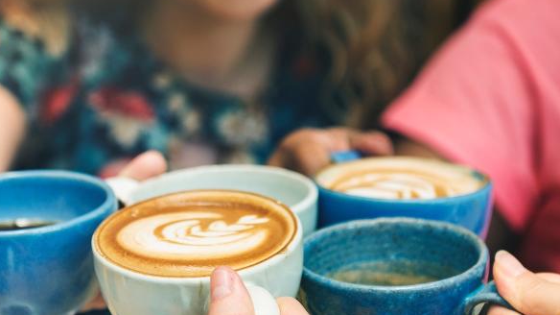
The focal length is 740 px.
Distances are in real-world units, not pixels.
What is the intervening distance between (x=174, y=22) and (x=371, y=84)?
0.80ft

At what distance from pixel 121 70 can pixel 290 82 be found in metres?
0.20

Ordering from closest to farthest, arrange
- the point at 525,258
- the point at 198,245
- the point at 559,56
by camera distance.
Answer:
the point at 198,245
the point at 525,258
the point at 559,56

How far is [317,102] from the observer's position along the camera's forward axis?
0.89 meters

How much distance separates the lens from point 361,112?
2.90 feet

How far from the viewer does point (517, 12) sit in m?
0.79

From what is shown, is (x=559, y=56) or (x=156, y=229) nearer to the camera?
(x=156, y=229)

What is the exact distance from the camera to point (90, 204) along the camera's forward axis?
1.50 ft

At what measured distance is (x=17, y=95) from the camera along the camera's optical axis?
0.76m

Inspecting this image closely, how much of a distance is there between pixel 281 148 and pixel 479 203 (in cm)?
24

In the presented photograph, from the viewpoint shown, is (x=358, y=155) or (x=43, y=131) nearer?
(x=358, y=155)

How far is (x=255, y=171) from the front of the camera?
1.67ft

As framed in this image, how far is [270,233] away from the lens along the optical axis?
38 cm

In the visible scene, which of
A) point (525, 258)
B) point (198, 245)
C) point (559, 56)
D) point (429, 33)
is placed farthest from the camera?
point (429, 33)

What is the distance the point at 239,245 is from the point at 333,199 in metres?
0.11

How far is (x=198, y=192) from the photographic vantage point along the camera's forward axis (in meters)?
0.44

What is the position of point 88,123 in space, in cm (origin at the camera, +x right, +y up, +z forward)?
(-22, 4, 83)

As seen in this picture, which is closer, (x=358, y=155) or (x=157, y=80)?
(x=358, y=155)

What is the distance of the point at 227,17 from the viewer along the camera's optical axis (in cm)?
84

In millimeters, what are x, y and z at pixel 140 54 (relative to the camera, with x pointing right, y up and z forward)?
(-162, 120, 852)

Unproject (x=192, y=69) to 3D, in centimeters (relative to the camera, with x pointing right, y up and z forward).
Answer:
(-10, 10, 86)

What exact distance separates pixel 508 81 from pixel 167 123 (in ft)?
1.22

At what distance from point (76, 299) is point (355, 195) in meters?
0.18
